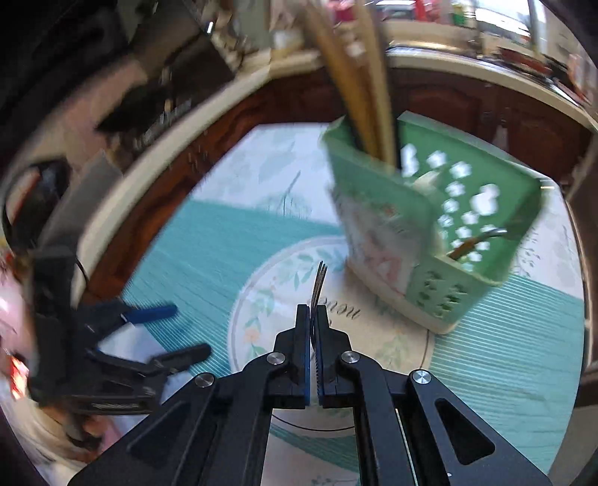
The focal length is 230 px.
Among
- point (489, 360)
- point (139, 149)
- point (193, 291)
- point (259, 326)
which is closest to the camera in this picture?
point (489, 360)

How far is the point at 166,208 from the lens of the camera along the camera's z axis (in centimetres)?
43.8

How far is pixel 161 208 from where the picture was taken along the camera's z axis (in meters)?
0.42

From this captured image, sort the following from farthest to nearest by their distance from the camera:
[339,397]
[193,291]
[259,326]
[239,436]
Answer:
[193,291] > [259,326] > [339,397] > [239,436]

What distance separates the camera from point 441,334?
15.3 centimetres

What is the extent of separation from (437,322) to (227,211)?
0.29 m

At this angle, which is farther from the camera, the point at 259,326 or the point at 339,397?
the point at 259,326

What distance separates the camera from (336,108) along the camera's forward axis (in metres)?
0.63

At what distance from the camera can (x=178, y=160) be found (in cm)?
42.3

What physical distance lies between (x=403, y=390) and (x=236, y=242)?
24.6cm

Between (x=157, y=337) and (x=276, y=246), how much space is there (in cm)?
18.6

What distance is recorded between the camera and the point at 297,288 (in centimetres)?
21.4

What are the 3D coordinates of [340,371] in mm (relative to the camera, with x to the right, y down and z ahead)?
(12, 41, 75)

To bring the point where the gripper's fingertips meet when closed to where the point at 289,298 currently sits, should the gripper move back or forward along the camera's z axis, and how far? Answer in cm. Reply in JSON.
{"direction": "forward", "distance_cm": 8.1}

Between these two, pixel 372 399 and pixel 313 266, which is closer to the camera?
pixel 372 399

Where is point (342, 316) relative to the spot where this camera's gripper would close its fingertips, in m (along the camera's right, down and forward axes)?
(0.029, 0.013, 0.059)

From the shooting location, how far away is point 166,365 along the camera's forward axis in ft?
0.36

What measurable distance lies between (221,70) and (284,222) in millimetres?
687

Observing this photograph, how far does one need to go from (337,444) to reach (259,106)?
2.611ft

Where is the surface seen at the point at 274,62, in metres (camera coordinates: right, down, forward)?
(-0.123, -0.743, 0.632)

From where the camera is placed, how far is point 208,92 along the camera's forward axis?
58.0 cm

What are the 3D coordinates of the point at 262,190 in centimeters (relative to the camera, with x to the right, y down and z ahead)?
(-6.2, -9.5, 31.3)

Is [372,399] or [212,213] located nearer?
[372,399]

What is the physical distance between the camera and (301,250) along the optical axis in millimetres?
237

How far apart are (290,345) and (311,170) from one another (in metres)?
0.27

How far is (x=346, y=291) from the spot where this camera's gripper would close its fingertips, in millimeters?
78

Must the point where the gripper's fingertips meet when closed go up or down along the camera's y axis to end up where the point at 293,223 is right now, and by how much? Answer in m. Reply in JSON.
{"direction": "up", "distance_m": 0.075}
